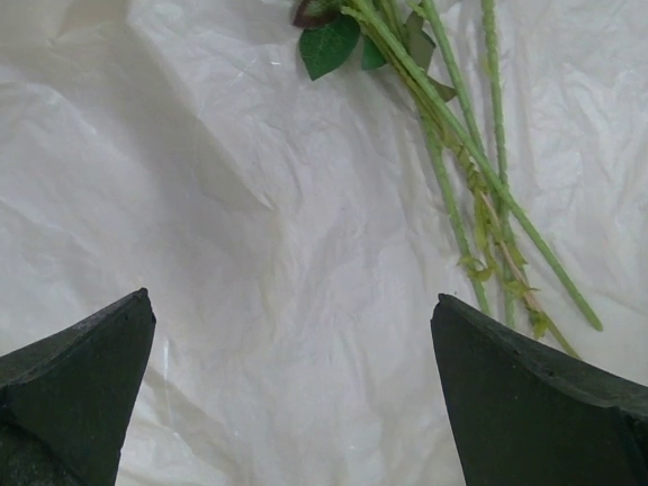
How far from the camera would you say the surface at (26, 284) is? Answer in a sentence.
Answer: The camera is 25.8 cm from the surface at (26, 284).
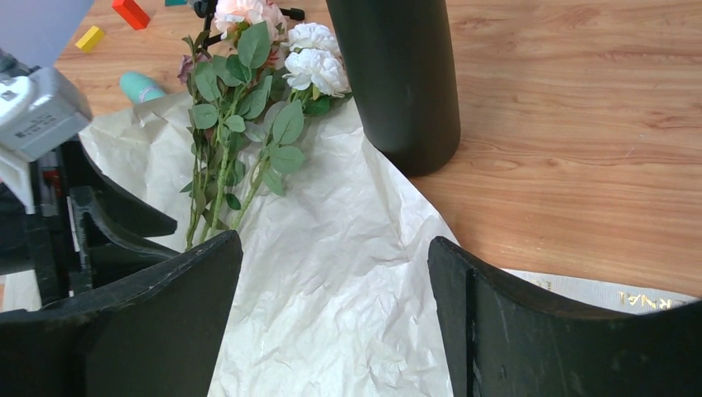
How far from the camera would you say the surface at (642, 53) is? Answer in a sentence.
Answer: The camera is 36.2 cm from the surface at (642, 53).
